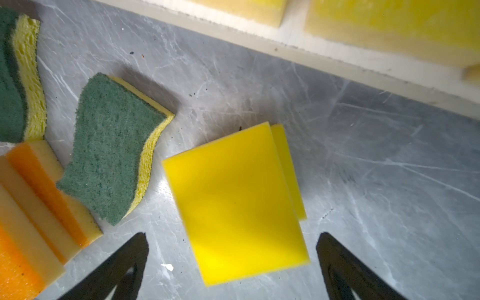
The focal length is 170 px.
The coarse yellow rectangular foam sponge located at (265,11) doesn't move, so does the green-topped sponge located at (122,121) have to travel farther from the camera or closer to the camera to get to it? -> Closer.
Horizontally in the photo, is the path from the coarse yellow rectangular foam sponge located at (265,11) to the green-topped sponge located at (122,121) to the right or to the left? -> Left.
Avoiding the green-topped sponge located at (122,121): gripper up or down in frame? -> Down.
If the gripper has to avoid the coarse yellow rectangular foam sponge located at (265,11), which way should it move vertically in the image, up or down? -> Down.
